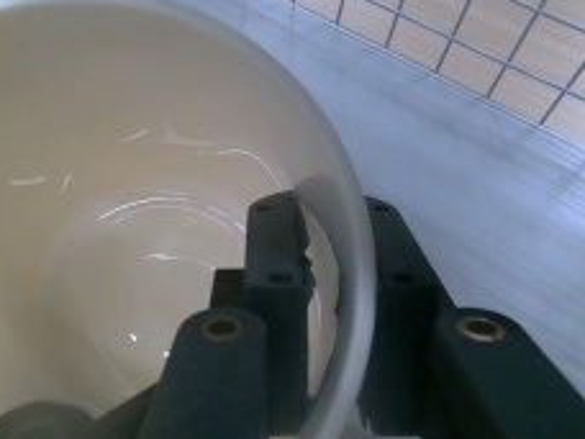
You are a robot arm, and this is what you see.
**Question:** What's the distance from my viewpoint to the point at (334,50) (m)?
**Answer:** The camera is 0.251 m from the point at (334,50).

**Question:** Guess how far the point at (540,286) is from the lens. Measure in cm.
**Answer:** Approximately 19.6 cm.

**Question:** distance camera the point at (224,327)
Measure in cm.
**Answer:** It's 7.4 cm away.

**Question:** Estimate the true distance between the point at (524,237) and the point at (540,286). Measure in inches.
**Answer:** 0.8 in

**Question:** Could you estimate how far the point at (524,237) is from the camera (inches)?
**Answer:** Roughly 8.1 in.

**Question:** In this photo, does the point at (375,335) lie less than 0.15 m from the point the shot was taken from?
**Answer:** Yes

